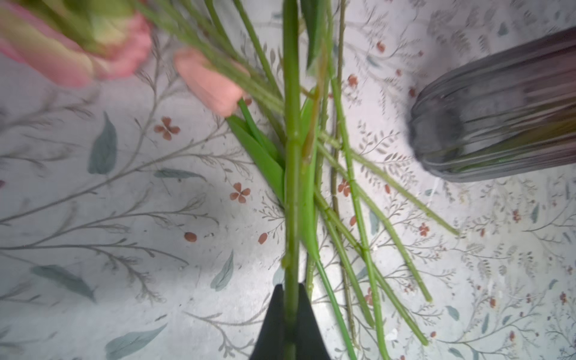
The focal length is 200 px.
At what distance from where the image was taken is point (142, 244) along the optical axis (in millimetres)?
125

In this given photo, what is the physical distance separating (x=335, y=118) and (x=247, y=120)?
8.1 cm

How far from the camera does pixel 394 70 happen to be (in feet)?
0.687

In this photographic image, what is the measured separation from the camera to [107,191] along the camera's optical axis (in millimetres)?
121

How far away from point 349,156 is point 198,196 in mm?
115

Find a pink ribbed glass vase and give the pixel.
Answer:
[499,109]

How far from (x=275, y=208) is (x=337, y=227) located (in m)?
0.052

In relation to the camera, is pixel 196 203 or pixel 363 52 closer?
pixel 196 203

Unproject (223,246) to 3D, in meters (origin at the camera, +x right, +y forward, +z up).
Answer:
(-0.046, 0.142, -0.043)

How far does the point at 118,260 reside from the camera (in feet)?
0.395

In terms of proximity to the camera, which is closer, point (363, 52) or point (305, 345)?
point (305, 345)

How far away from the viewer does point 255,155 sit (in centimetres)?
14.2

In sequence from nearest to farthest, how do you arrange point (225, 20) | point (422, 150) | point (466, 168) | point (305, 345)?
point (305, 345), point (225, 20), point (466, 168), point (422, 150)

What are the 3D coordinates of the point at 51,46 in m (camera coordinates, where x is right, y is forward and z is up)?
(-0.108, 0.092, 0.057)

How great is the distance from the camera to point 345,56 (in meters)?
0.189

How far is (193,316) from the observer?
0.133m

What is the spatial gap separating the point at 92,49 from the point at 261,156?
0.330 feet

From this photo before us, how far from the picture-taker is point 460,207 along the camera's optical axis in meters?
0.234
